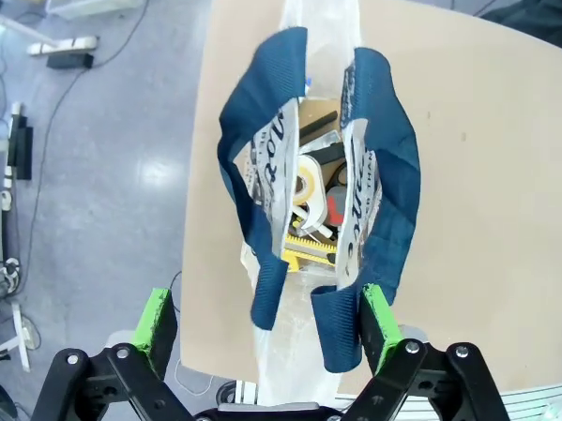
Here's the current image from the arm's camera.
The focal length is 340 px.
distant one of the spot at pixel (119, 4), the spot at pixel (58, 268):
The spot at pixel (58, 268).
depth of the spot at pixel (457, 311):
0.44m.
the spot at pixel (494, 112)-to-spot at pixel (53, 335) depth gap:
1.16m.
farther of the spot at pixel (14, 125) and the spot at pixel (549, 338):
The spot at pixel (14, 125).
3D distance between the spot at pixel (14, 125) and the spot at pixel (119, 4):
0.86m.
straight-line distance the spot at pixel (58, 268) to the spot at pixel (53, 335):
0.44m.
